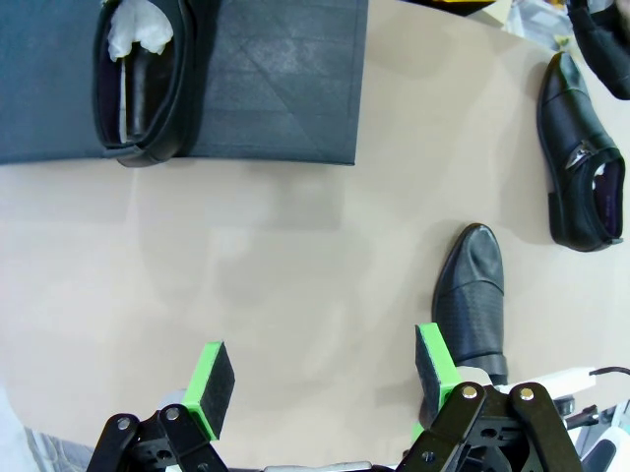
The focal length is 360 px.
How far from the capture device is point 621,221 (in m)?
0.338

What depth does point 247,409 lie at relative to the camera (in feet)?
1.268

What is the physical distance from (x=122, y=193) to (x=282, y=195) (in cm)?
17.6

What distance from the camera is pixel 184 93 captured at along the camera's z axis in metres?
0.219

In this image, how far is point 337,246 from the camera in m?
0.379

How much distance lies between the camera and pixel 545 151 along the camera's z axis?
391 millimetres

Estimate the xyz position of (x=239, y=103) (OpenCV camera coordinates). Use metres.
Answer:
(-0.066, -0.118, 0.284)

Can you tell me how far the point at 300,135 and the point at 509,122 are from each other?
27.8 cm

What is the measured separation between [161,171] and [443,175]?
1.016ft

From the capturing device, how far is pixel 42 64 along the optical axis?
0.800 ft

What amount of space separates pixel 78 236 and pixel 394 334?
38.1 centimetres

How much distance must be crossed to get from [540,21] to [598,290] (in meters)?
1.509

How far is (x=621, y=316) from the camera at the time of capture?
17.61 inches

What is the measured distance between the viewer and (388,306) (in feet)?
1.287

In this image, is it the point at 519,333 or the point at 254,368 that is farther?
the point at 519,333

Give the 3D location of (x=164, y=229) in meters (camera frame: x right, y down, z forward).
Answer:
(-0.161, -0.013, 0.356)

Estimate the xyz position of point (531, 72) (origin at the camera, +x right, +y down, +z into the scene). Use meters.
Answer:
(0.291, -0.231, 0.386)

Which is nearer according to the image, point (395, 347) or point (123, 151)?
point (123, 151)

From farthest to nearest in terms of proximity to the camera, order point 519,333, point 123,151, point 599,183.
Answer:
point 519,333 > point 599,183 > point 123,151

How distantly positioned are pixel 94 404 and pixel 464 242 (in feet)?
1.625

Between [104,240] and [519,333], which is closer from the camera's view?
[104,240]

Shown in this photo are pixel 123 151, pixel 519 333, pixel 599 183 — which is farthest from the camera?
pixel 519 333

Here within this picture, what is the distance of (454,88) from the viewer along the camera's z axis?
376mm
